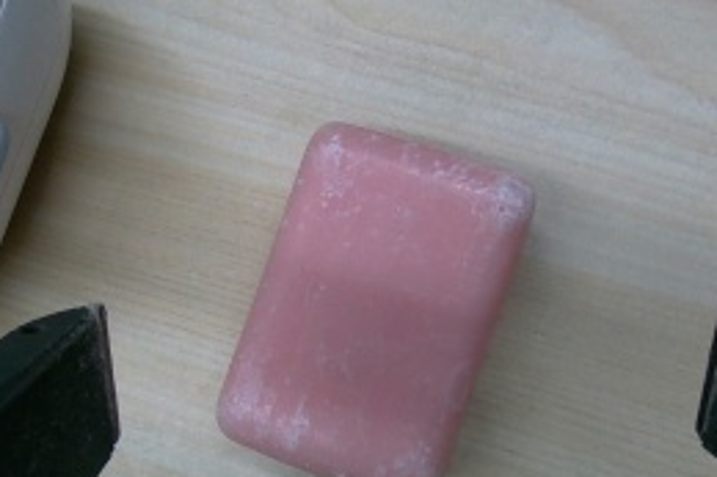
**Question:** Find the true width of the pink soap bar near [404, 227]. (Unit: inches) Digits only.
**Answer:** 2.0

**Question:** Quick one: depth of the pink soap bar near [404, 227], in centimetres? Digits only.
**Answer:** 12.8

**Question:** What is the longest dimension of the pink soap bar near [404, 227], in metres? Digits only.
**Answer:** 0.074

